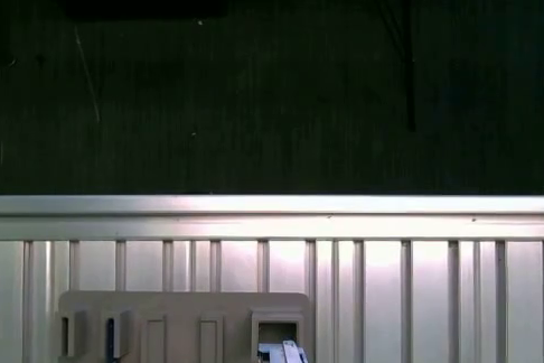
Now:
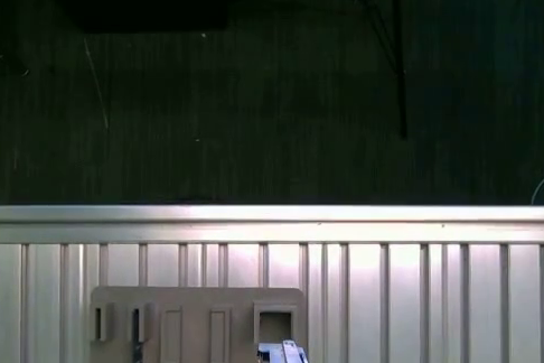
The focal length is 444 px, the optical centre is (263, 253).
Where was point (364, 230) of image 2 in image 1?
[382, 224]
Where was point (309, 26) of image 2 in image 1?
[312, 13]
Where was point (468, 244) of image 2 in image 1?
[505, 241]
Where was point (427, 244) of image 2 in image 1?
[456, 241]
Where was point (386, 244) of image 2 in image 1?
[408, 241]
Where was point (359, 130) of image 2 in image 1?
[365, 123]
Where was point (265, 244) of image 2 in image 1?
[265, 241]
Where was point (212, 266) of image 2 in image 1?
[202, 267]
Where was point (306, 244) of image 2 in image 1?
[313, 241]
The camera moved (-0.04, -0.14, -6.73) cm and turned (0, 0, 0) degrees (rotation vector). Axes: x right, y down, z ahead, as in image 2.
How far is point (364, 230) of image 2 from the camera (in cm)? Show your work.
Match in image 1: (382, 224)
Lens distortion: small
Without the rotation = (382, 224) rotated by (0, 0, 0) degrees = (382, 224)
Disparity in x = 382 − 364 = 18 px
Pixels from centre = 382 − 263 = 119 px
Depth = (focal length × move right − pixels from centre × move ahead) ÷ disparity = (444 × (-0.04) − 119 × (-6.73)) ÷ 18 = (-17.76 − (-800.87)) ÷ 18 = 783.11 ÷ 18 = 43.5 cm
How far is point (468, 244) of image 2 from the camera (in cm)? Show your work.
Match in image 1: (505, 241)
Lens distortion: small
Without the rotation = (505, 241) rotated by (0, 0, 0) degrees = (505, 241)
Disparity in x = 505 − 468 = 37 px
Pixels from centre = 505 − 263 = 242 px
Depth = (focal length × move right − pixels from centre × move ahead) ÷ disparity = (444 × (-0.04) − 242 × (-6.73)) ÷ 37 = (-17.76 − (-1628.66)) ÷ 37 = 1610.9 ÷ 37 = 43.5 cm
